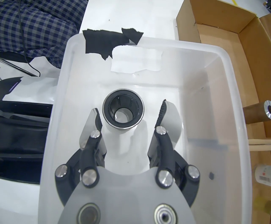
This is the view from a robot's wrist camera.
<question>Identify whichever of the spot at pixel (197, 150) and the spot at pixel (72, 181) lies farther from the camera. Tell me briefly.</question>
<answer>The spot at pixel (197, 150) is more distant.</answer>
<question>Identify whichever of the spot at pixel (24, 96) and the spot at pixel (147, 167) lies farther from the camera. Tell me briefly.</question>
<answer>The spot at pixel (24, 96) is more distant.</answer>
<question>Identify whichever of the spot at pixel (159, 34) and the spot at pixel (143, 141) lies farther from the camera. Tell me briefly.</question>
<answer>The spot at pixel (159, 34) is more distant.</answer>
<question>distance from camera to the black linear bearing @ (123, 110)? Roughly is fine. Tell me briefly.</question>
<answer>Looks like 8 inches.</answer>
<question>The spot at pixel (196, 91) is how far from the camera? Roughly is fine. Tell me briefly.</question>
<answer>Somewhere near 7 inches.</answer>
<question>Please estimate how far the spot at pixel (196, 91) lies from the black linear bearing @ (123, 110). Roughly is fine. Tell me briefly.</question>
<answer>I get 5 inches.</answer>
<question>Please compute the straight-line distance between the spot at pixel (72, 181) and the spot at pixel (147, 167). Roughly is fine. Tell me briefly.</question>
<answer>Straight line: 6 inches.</answer>
